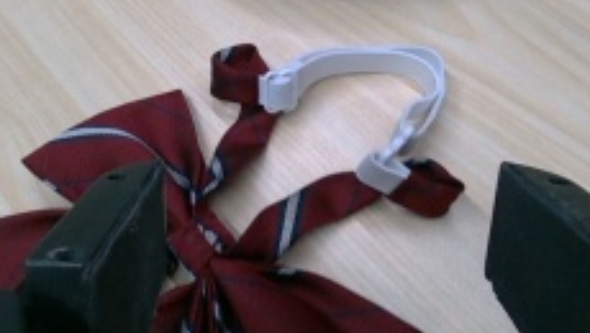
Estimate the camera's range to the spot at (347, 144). Around 7.6 inches.
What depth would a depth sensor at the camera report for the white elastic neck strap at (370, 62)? Around 8.0 inches.
